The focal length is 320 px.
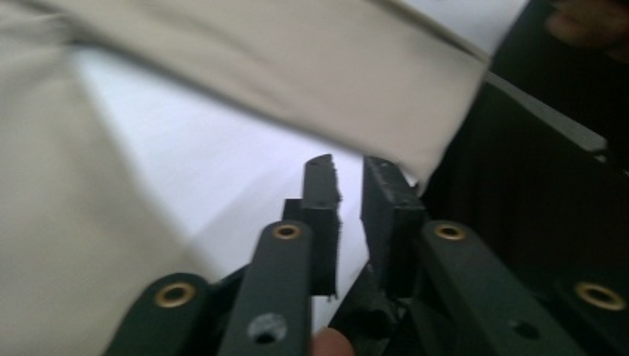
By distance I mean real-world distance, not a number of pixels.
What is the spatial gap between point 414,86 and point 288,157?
103mm

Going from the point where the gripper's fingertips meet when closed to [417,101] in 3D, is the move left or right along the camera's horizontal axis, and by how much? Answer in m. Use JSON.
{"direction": "right", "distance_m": 0.053}

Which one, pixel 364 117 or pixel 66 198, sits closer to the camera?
pixel 66 198

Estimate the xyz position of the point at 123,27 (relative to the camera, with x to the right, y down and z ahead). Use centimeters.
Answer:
(-10.7, -8.5, 17.9)

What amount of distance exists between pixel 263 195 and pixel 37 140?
0.312 ft

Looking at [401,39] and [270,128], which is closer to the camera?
[270,128]

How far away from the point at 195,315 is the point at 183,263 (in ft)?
0.235

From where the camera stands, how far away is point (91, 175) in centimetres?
12.8

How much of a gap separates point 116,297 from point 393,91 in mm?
174

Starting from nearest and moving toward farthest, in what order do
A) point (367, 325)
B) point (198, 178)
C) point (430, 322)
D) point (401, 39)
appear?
point (430, 322), point (367, 325), point (198, 178), point (401, 39)

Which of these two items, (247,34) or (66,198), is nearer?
(66,198)

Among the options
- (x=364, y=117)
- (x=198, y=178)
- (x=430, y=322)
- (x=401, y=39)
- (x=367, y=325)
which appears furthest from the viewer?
(x=401, y=39)

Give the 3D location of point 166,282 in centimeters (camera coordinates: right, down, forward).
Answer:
(-2.8, 2.0, 6.0)

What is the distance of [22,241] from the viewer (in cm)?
11.0

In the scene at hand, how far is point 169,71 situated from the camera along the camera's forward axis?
17.0 cm

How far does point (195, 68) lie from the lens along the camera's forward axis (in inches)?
6.86

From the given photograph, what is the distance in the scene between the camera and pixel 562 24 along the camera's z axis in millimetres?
224

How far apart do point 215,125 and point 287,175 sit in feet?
0.144

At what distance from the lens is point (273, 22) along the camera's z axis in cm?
21.2

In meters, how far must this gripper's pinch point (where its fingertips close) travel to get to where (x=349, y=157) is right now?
0.053

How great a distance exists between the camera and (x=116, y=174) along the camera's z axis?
0.431ft

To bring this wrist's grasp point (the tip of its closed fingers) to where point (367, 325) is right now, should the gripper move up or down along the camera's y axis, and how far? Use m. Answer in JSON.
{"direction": "down", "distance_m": 0.045}

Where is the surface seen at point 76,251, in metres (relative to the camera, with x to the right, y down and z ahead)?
(-0.083, 0.026, 0.112)

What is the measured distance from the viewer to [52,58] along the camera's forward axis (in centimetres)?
15.6

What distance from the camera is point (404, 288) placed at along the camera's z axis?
0.256 ft

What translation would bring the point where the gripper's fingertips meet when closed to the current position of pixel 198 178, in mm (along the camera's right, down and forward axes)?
(-60, -2, 28)

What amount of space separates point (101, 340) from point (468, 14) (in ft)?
1.057
